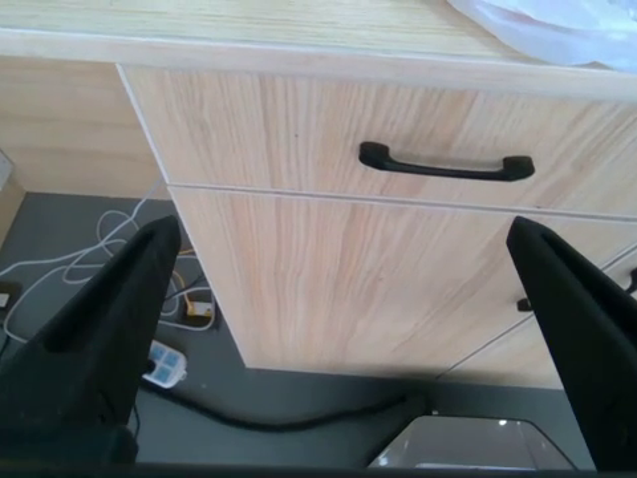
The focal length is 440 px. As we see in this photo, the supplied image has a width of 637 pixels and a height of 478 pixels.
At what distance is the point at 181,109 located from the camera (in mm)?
281

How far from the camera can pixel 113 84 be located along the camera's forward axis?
0.844 metres

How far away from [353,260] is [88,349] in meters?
0.397

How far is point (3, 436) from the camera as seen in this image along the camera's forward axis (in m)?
0.064

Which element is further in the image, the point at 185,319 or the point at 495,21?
the point at 185,319

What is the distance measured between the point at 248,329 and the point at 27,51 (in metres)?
0.521

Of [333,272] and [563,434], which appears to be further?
[563,434]

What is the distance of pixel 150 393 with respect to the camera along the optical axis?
95.8cm

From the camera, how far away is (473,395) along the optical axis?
0.995 metres

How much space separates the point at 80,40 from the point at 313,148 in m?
0.153

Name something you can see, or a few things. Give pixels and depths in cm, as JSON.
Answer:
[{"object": "shopping bag", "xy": [609, 27], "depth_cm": 22.9}]

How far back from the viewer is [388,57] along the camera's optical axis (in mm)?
240

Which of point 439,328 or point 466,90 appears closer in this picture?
point 466,90

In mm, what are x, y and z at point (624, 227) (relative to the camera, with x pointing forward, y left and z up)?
(384, -267, 10)

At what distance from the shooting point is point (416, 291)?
536 millimetres

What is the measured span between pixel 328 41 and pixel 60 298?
40.81 inches

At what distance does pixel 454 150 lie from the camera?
30.8 centimetres

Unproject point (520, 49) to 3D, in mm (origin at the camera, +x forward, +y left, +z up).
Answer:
(233, -107, 100)
